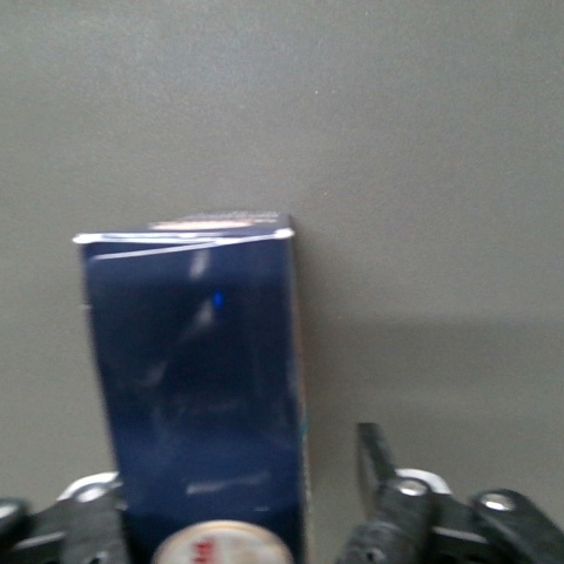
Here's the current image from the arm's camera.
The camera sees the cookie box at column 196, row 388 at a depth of 9.7 cm.
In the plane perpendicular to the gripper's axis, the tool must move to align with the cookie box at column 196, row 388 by 0.9 cm to the left and 4.2 cm up.
